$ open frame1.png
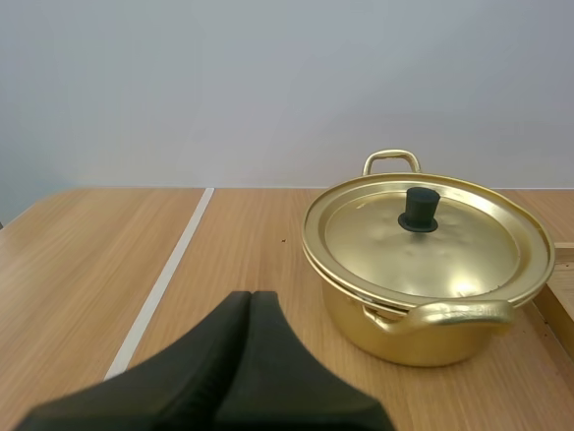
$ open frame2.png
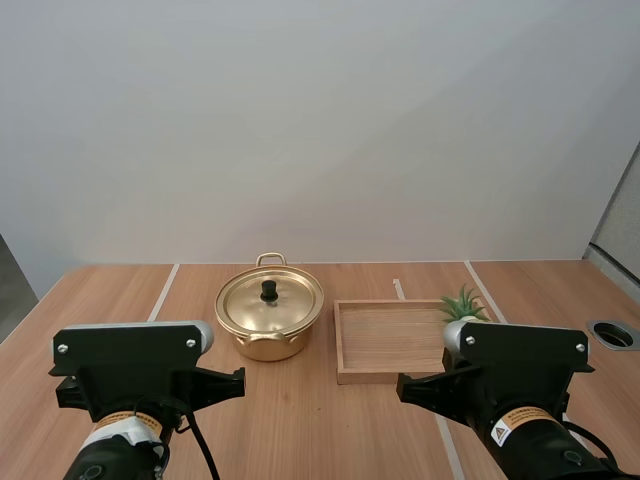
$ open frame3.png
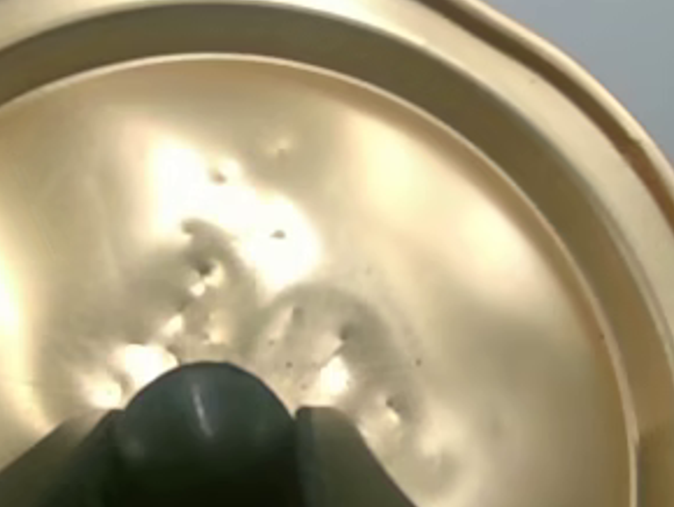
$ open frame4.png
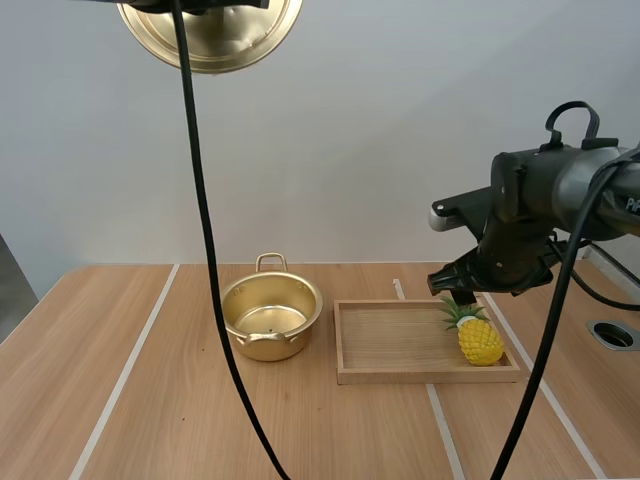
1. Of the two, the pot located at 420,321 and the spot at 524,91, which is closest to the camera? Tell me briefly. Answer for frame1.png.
The pot located at 420,321 is closer to the camera.
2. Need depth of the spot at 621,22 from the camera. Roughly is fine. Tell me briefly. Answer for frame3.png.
It's about 383 millimeters away.
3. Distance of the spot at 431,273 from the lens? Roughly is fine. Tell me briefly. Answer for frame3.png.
Maybe 160 millimeters.
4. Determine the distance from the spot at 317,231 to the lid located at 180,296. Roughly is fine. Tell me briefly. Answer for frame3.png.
The distance is about 26 millimeters.
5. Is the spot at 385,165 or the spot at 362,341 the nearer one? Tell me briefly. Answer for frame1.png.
Closer: the spot at 362,341
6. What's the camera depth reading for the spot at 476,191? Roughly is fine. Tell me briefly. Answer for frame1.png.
Its depth is about 311 millimeters.
